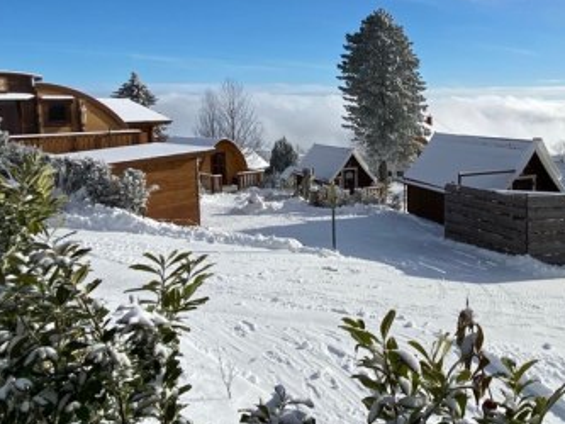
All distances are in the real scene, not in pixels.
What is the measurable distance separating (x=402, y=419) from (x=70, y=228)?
51.6 ft

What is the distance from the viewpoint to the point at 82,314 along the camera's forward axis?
262cm

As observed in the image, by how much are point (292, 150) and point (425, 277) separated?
32276 mm

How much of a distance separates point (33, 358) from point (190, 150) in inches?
771

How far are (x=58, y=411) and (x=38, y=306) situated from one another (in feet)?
1.44

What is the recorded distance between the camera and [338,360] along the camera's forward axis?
23.7 feet

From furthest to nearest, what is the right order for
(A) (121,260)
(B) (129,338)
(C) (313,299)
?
(A) (121,260) → (C) (313,299) → (B) (129,338)

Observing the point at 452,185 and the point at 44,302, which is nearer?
the point at 44,302

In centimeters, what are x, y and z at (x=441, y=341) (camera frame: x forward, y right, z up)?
(207, 59, -47)

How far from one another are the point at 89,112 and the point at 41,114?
1.81 metres

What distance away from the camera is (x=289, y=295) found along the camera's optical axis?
1021 cm

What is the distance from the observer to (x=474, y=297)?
10.5 metres

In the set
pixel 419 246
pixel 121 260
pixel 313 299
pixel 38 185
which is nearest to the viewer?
pixel 38 185

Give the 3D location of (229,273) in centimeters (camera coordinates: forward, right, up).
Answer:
(1190, -91, -117)

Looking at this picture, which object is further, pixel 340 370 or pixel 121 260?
pixel 121 260

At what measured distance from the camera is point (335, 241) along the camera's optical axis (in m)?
17.2

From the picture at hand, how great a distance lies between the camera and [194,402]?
555cm

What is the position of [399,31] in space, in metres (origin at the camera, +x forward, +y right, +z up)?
(34.32, 7.29, 11.23)

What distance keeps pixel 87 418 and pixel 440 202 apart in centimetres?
1966

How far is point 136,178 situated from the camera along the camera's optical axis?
65.1 ft

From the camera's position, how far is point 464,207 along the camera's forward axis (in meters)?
16.6

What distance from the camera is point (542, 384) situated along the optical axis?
21.4 feet

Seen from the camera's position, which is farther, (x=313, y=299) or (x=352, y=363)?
(x=313, y=299)
